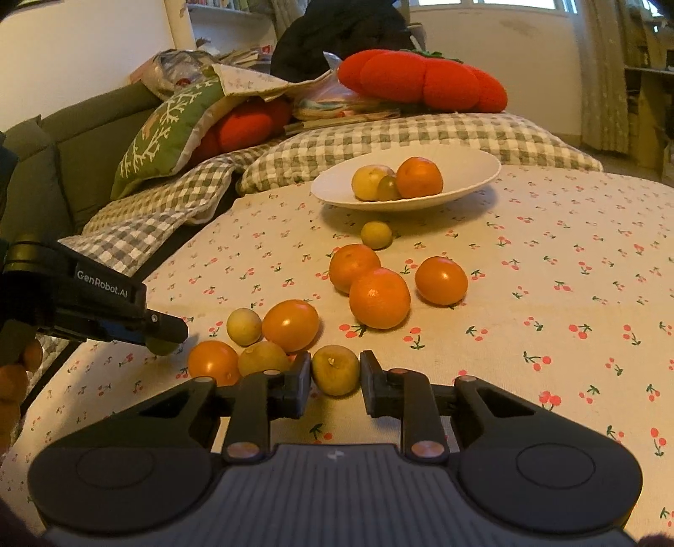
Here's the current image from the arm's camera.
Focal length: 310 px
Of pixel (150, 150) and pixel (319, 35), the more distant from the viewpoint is pixel (319, 35).
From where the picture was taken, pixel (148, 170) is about 53.5 centimetres away.
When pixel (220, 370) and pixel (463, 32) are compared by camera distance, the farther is pixel (463, 32).
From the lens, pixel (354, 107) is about 62.8 centimetres away.
